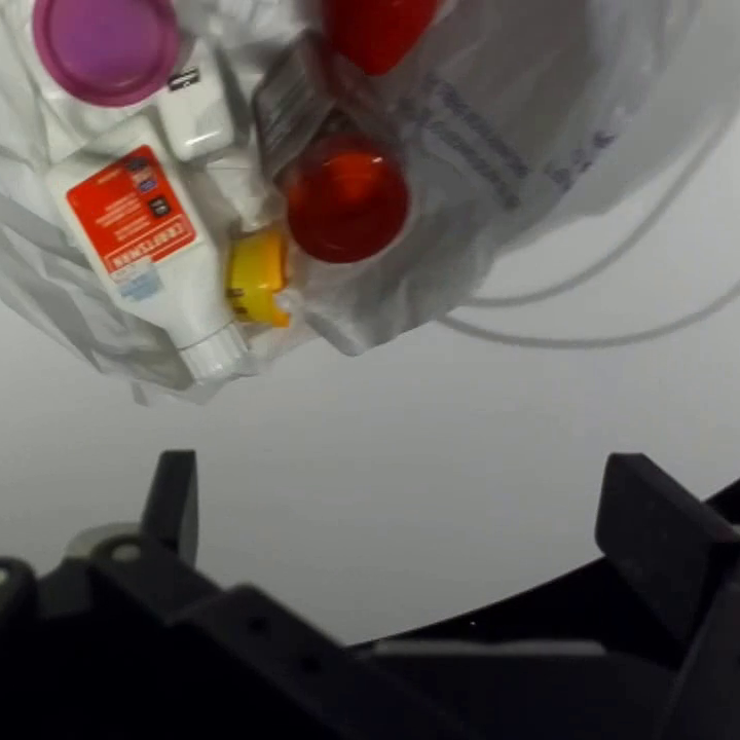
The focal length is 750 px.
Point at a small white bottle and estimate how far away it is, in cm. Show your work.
Location: (125, 201)
Endpoints: (91, 144), (230, 375)
Size in pixels = sqrt((230 - 91)^2 + (375 - 144)^2) = 270 px
True size: about 11.9 cm
Depth = focal length * true size / size in pixels = 750 * 11.9 / 270 = 33.1 cm
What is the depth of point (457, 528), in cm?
61.8
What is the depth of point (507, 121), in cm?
30.6
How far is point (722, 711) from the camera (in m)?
0.07
